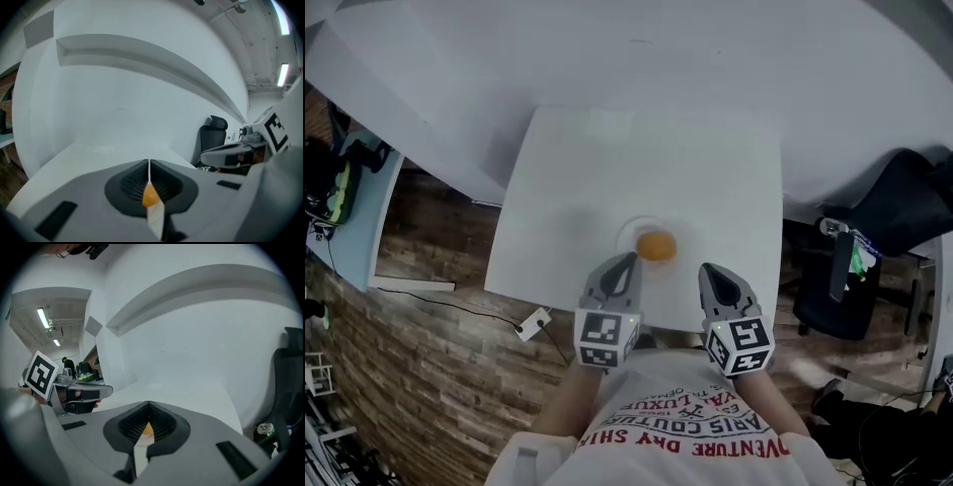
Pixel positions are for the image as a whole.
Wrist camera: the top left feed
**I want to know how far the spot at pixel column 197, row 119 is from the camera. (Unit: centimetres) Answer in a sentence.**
The depth of the spot at pixel column 197, row 119 is 76.1 centimetres.

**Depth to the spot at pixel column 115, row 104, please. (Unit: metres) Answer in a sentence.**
The depth of the spot at pixel column 115, row 104 is 0.480 metres.

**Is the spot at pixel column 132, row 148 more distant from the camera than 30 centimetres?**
yes

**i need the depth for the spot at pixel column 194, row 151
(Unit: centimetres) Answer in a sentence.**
From where the picture was taken, the spot at pixel column 194, row 151 is about 82.7 centimetres away.

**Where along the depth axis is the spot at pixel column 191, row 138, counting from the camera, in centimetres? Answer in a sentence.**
The spot at pixel column 191, row 138 sits 77.0 centimetres from the camera.

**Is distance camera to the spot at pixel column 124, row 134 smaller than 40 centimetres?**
no

